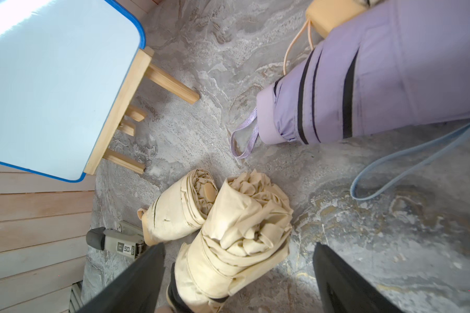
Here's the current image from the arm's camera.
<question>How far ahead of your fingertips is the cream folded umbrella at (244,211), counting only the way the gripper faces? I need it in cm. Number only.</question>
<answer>3.7</answer>
